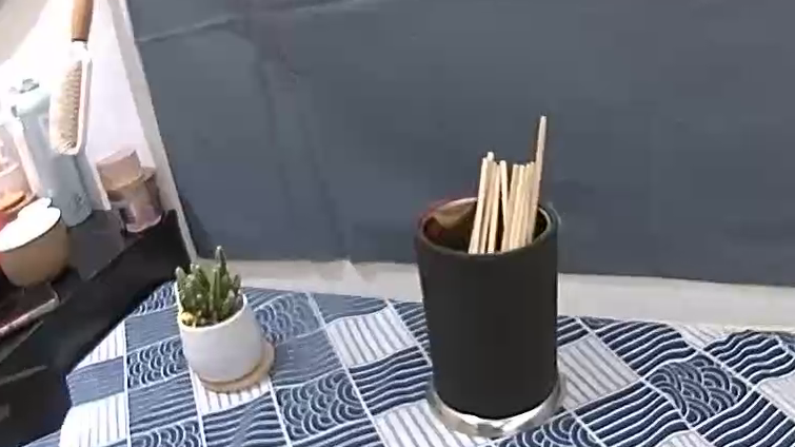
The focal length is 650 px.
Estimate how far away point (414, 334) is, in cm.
64.6
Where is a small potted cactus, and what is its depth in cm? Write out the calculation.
Pixel: (226, 348)
Opposite edges: (189, 269), (243, 385)
Span in pixels = √((243 - 189)² + (385 - 269)²) = 128 px
True span ≈ 12.2 cm
Distance from the camera = focal length × true span / span in pixels = 650 × 12.2 / 128 = 62.0 cm
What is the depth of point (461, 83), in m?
0.61
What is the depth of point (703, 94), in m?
0.54
